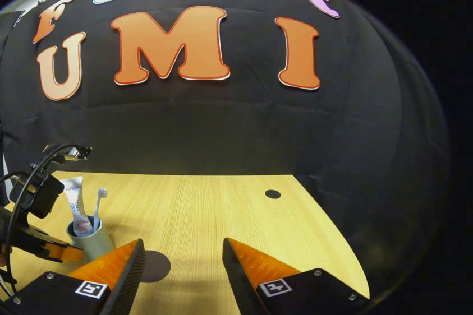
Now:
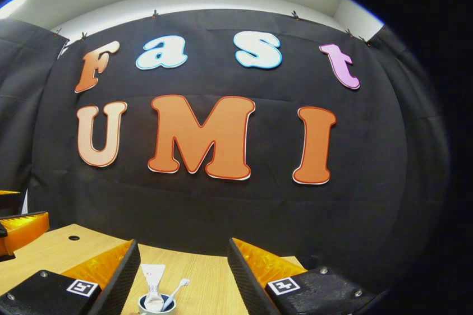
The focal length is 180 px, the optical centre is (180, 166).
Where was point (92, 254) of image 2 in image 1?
hidden
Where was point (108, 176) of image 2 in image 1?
[75, 105]
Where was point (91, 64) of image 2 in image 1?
[47, 16]
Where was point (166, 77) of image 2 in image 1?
[125, 3]
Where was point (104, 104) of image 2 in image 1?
[62, 41]
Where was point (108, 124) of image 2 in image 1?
[68, 55]
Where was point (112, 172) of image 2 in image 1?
[79, 99]
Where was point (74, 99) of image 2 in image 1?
[33, 49]
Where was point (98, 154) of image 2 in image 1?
[62, 86]
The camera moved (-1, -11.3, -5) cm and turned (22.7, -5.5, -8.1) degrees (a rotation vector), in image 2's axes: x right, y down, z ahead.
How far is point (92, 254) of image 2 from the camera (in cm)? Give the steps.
In image 1: hidden, so can't triangulate
Depth by eye: about 58.2 cm
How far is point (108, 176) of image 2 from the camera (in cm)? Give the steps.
In image 1: (75, 105)
Lens distortion: too large to triangulate
Depth by eye: about 75.8 cm
